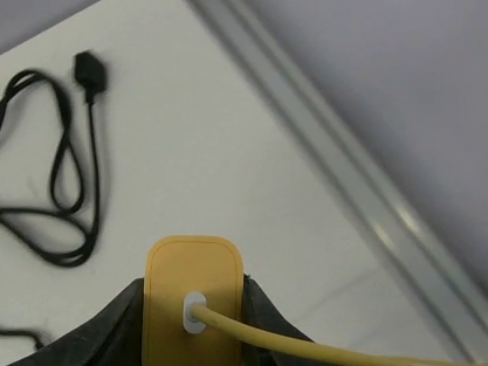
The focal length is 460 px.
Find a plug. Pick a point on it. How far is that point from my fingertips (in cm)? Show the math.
Where the fingertips would meet: at (194, 289), depth ≈ 14.9 cm
Plug: at (90, 74), depth ≈ 46.3 cm
Forward = object depth - fingertip depth = 46.3 - 14.9 = 31.4 cm
Right of the fingertips ≈ -11.6 cm
Down from the fingertips ≈ -17.8 cm
Straight-line distance = √(forward² + right² + down²) = √(31.4² + (-11.6)² + (-17.8)²) = 37.9 cm
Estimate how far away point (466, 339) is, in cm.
39.6
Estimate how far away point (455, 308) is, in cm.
40.6
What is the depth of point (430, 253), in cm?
42.5
